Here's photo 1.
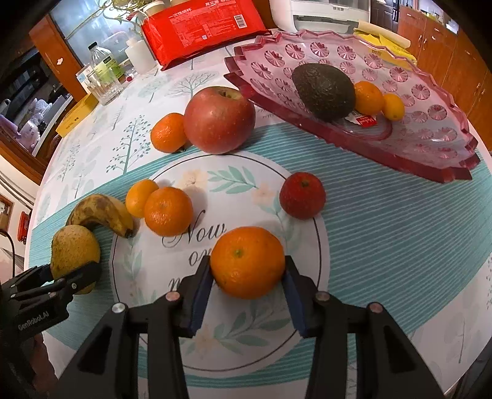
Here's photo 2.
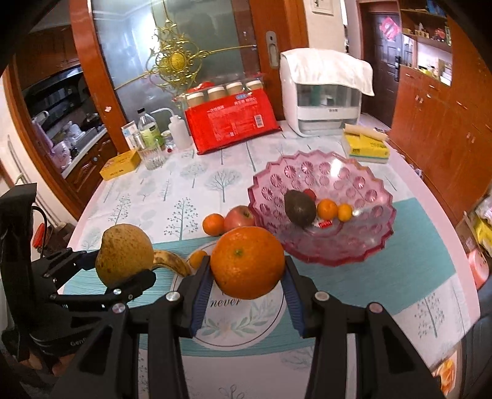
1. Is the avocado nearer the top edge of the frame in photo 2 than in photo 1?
No.
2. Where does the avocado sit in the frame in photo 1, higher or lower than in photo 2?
Higher.
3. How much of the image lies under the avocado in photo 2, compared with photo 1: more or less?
Less.
